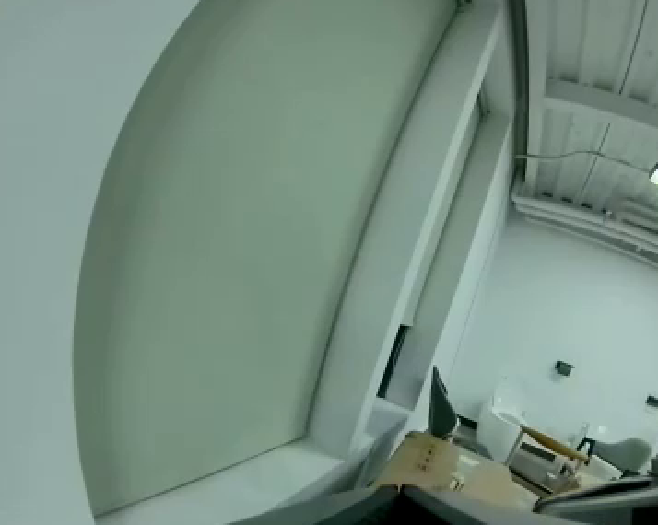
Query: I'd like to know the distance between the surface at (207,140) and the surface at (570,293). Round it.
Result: approx. 333 centimeters
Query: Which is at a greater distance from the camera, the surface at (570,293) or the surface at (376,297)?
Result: the surface at (570,293)
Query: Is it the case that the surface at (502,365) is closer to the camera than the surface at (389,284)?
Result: no
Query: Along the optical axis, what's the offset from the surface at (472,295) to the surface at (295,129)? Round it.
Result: approx. -143 centimeters
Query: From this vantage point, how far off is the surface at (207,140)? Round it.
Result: approx. 57 centimeters
